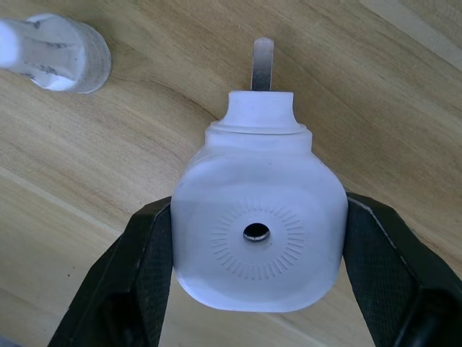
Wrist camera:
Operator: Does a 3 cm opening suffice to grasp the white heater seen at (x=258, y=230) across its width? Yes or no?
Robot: No
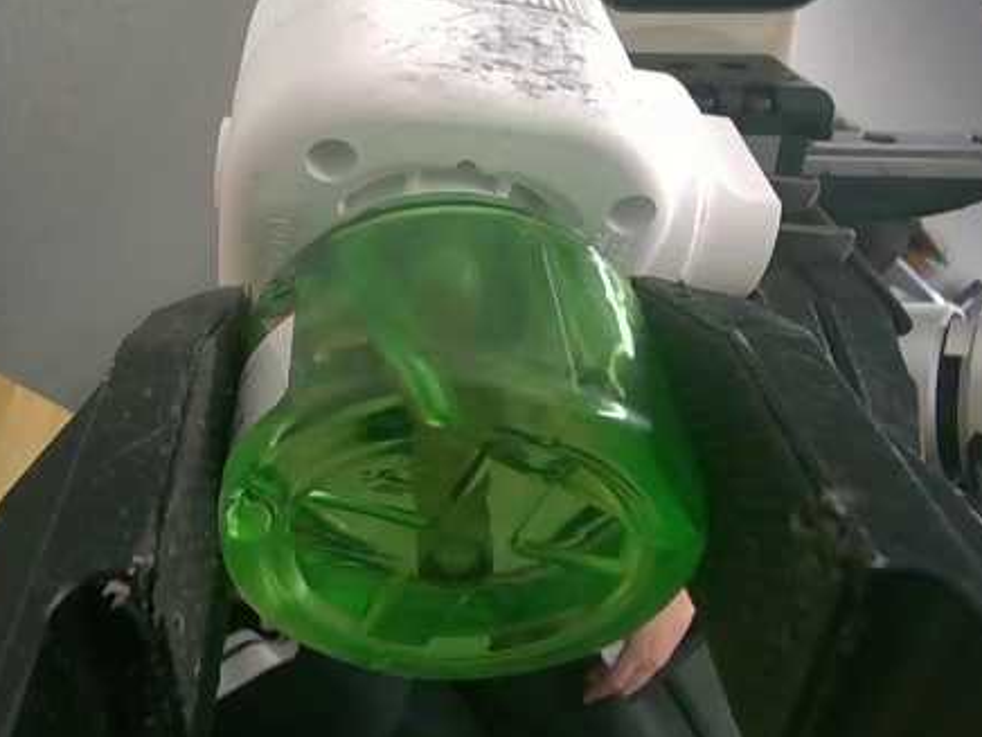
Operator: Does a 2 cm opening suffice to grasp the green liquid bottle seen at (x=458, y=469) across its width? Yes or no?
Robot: No
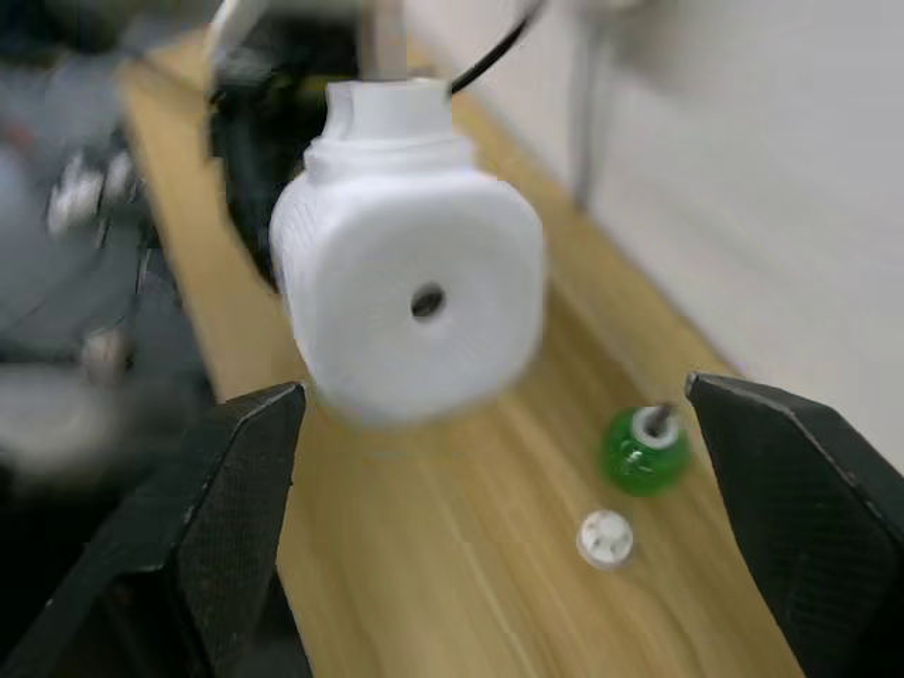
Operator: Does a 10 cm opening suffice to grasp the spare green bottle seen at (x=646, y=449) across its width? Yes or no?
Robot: Yes
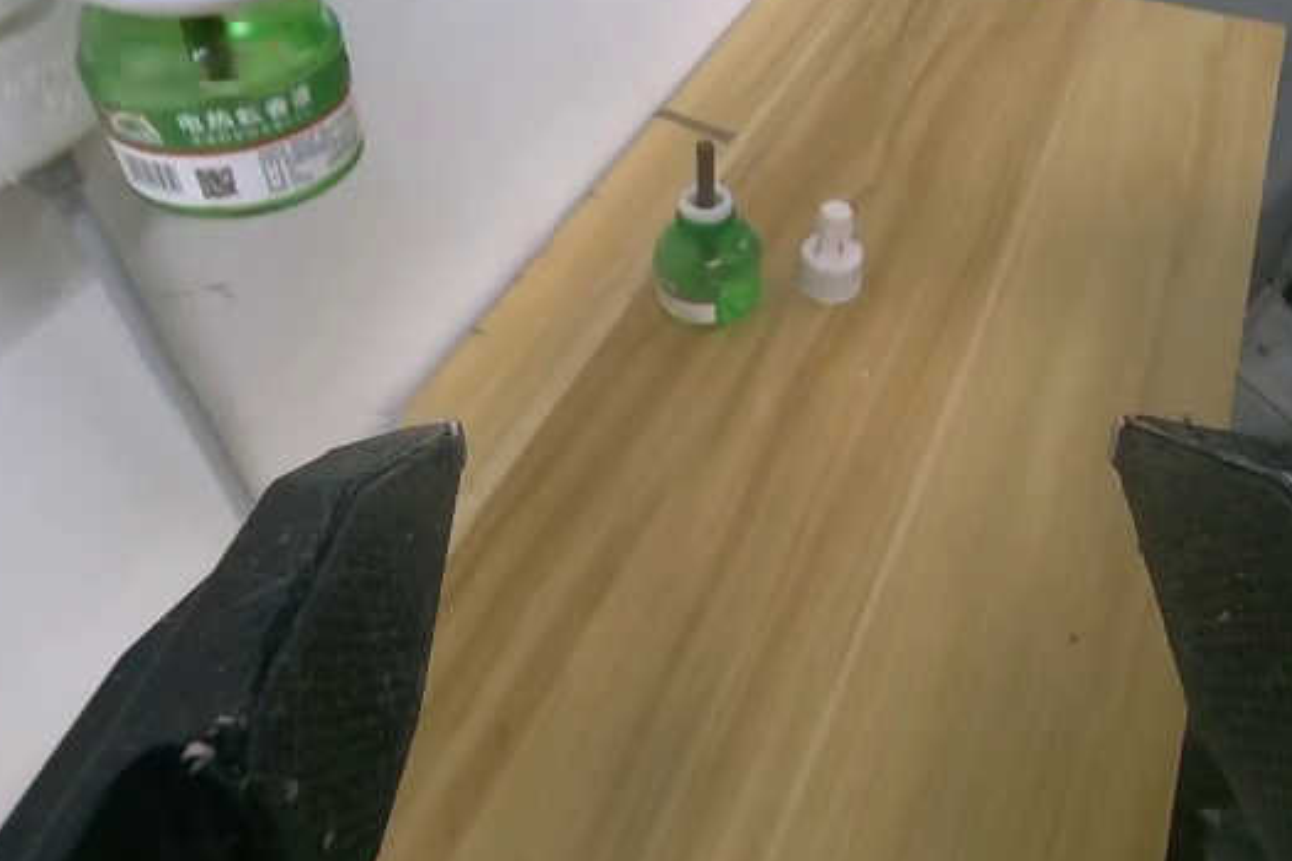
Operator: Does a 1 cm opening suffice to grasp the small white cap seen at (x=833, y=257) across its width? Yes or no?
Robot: No
